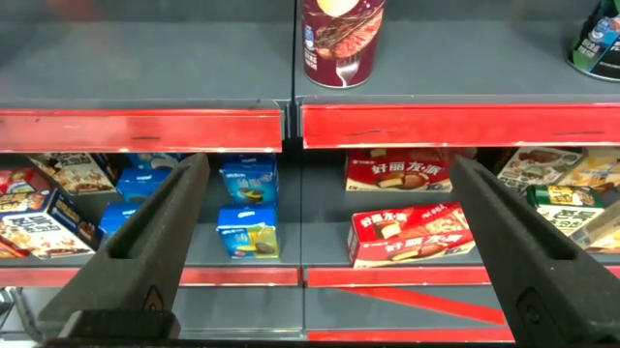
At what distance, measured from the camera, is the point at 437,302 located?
2.383 feet

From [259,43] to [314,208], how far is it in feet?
1.066

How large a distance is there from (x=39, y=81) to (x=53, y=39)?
78 mm

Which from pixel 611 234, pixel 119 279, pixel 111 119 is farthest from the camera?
pixel 611 234

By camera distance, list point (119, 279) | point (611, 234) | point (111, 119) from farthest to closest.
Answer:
point (611, 234), point (111, 119), point (119, 279)

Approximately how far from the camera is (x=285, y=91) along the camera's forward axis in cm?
27.6

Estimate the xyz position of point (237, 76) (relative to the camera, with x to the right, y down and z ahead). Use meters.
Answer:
(-0.063, -0.088, 0.286)

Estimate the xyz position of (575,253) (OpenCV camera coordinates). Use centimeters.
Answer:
(6.7, 2.0, 7.8)

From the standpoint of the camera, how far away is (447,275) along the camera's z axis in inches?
20.64

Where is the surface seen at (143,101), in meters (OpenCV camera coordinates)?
(-0.139, -0.061, 0.267)

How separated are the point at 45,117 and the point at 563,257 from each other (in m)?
0.346

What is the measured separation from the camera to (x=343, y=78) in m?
0.268

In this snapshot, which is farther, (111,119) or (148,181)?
(148,181)

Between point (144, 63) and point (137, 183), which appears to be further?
point (137, 183)

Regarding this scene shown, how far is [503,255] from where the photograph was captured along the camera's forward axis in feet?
0.296

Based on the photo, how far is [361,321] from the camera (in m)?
0.702

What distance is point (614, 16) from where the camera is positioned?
251 millimetres

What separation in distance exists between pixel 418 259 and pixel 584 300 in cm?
48.3

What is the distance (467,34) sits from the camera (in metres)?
0.321

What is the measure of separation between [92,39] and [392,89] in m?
0.309

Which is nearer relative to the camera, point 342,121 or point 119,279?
point 119,279

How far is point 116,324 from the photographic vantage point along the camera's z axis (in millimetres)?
61

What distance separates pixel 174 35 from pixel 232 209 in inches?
9.37
